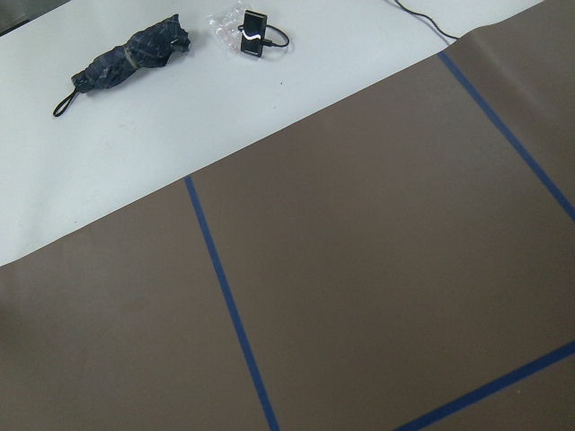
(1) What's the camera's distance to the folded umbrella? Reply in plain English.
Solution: Somewhere near 81.1 centimetres.
